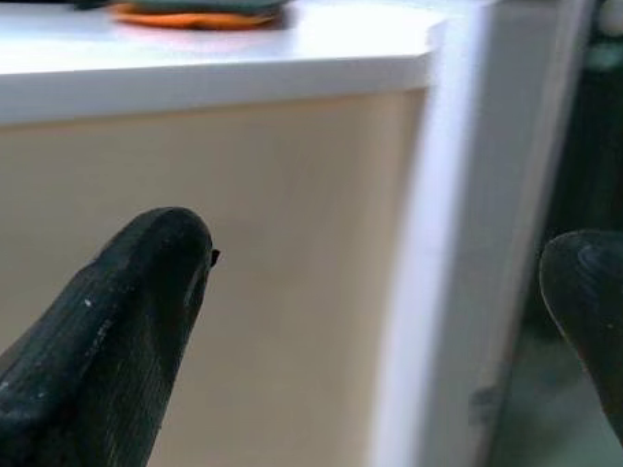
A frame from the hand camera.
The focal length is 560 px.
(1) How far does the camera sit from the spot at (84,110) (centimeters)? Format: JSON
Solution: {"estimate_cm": 44}
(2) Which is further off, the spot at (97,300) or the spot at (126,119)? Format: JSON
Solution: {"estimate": "spot at (126,119)"}
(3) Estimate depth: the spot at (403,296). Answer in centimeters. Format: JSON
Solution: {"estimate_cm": 69}
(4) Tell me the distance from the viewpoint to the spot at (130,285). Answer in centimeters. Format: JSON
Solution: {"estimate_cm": 7}
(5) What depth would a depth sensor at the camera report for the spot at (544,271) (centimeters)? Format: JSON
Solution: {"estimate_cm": 10}
